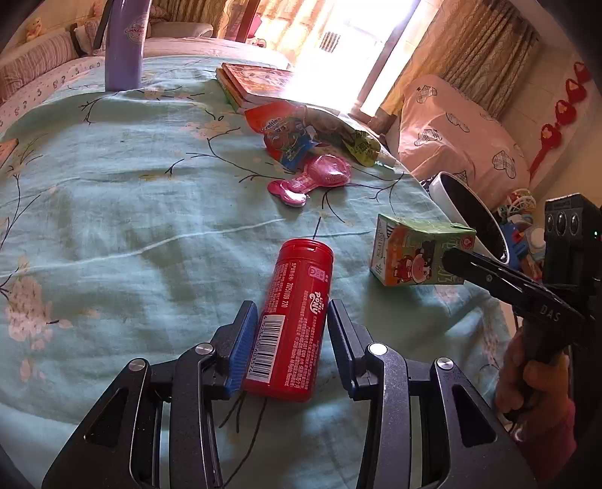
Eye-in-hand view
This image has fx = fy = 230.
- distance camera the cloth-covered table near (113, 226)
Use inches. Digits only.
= 4.8
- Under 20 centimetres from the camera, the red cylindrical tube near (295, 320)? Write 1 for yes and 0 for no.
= 1
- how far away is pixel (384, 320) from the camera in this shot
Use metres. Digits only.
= 0.151
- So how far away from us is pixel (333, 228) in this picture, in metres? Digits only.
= 0.189
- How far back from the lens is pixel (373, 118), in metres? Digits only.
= 1.790
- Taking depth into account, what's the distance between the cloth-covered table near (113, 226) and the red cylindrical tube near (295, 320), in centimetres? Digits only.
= 13.2
